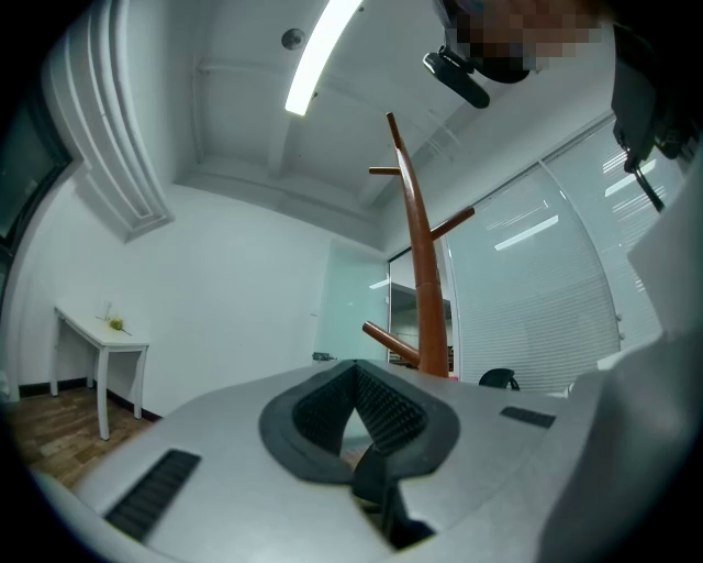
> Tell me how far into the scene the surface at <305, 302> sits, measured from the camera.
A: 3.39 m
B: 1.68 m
B: 1.68 m
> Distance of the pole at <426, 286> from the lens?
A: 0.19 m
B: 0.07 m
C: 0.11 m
A: 0.19 m
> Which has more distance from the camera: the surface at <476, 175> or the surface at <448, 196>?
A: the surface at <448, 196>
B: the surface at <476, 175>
A: the surface at <448, 196>
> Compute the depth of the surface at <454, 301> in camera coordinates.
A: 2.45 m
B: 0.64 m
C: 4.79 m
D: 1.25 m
D: 1.25 m
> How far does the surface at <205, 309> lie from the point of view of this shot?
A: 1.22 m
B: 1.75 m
A: 1.22 m
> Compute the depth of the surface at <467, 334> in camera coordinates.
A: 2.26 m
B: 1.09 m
B: 1.09 m
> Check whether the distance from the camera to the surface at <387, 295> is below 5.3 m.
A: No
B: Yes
B: Yes
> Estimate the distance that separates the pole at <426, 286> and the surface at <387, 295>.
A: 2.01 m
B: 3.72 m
A: 2.01 m
